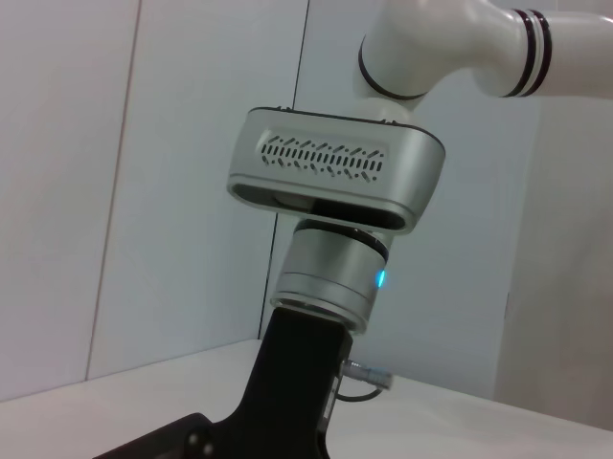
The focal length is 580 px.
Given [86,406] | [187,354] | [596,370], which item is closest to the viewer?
[86,406]

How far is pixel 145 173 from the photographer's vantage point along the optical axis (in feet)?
2.24

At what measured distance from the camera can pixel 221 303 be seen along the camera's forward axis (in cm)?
86.9

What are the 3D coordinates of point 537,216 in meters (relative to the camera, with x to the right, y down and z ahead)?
(0.517, -0.034, 1.279)

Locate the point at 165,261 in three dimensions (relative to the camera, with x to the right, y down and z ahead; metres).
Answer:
(-0.170, 0.037, 0.738)

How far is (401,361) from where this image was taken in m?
0.91

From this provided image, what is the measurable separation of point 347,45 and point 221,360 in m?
0.53

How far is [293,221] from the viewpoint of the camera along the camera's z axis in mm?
965

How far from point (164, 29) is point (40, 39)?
17.2 cm

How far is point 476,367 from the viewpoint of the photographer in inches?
34.84

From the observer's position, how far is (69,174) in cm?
58.4

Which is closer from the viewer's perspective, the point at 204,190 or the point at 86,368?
the point at 86,368

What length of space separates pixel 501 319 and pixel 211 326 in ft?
1.41

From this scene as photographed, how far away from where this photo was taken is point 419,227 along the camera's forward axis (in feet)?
2.96

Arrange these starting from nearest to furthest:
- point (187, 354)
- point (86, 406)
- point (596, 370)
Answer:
1. point (86, 406)
2. point (187, 354)
3. point (596, 370)

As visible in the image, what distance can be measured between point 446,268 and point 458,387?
182 mm

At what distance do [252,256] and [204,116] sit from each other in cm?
25.5

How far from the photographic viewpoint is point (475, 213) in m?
0.88

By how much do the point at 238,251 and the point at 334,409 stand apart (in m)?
0.30

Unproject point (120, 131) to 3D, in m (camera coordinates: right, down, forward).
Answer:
(-0.195, -0.109, 0.636)

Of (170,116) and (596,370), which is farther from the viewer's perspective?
(596,370)

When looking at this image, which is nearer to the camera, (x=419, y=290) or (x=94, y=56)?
(x=94, y=56)

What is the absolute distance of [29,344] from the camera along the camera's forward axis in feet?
1.89
